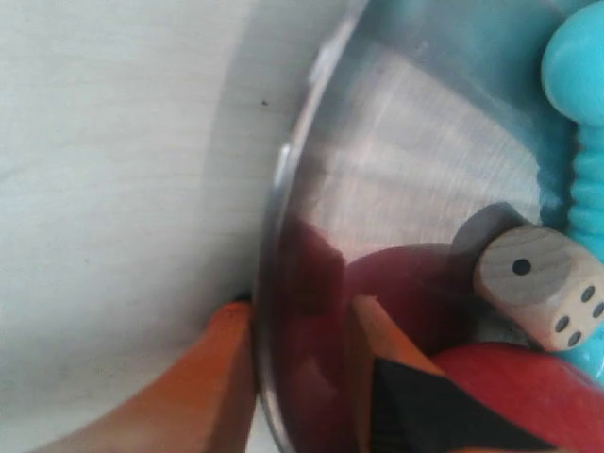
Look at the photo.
### how far left or right do the fingers have to go to be in line with the small die
63 mm right

### Tell me the distance from the viewpoint to the small die.
127 mm

